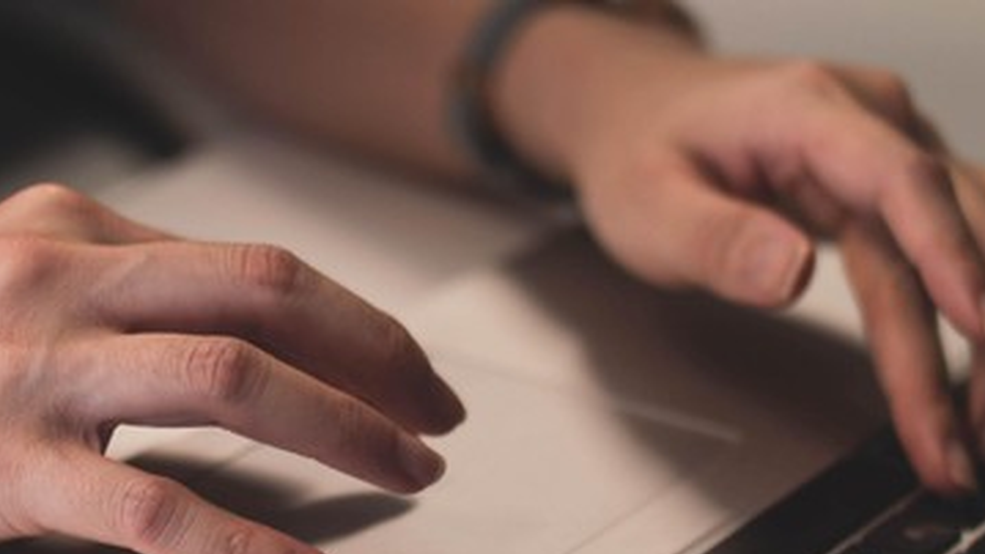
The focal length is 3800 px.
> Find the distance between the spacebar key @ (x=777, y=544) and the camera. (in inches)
32.1 in
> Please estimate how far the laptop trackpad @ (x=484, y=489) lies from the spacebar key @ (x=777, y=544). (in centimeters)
6.6 cm
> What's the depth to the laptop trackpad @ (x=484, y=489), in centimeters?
83.5 cm
